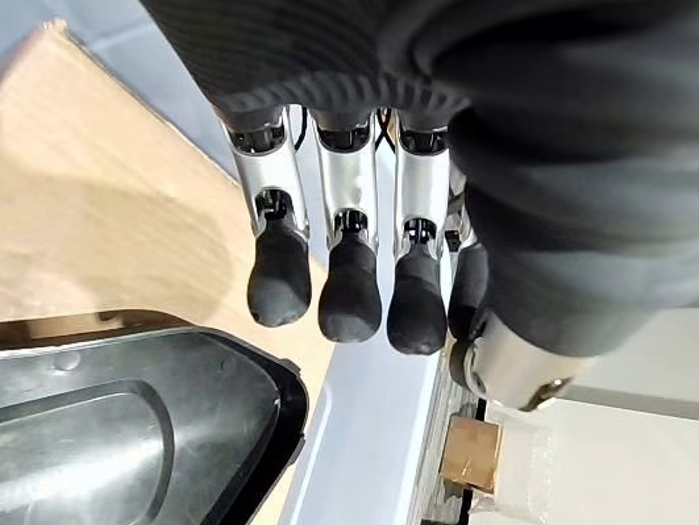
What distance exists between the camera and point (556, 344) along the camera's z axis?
79 millimetres

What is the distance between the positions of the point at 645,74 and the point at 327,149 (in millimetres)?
106

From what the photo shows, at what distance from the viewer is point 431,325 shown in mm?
123

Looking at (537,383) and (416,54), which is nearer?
(416,54)

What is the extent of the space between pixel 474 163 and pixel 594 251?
2.3 centimetres

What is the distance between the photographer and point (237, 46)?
0.268 ft

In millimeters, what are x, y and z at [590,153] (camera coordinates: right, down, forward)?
(31, -14, 52)

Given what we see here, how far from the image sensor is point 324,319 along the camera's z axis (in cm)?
12.6

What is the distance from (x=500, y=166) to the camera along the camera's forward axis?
0.061 metres

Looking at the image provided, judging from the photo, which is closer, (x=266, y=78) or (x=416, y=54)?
(x=416, y=54)

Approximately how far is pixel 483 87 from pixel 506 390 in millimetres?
75

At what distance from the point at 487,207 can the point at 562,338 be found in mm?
32

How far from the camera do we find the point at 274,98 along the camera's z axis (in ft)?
0.307

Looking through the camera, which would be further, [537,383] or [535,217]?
[537,383]

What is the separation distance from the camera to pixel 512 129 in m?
0.057

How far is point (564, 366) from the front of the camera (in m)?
0.086

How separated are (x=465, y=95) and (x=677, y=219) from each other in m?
0.033

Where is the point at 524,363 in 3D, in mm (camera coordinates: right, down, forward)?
(41, 24, 92)

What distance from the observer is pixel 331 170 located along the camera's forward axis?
142mm

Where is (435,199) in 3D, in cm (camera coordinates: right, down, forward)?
(2.9, -2.1, 14.1)

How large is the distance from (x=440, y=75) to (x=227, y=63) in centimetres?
4.5
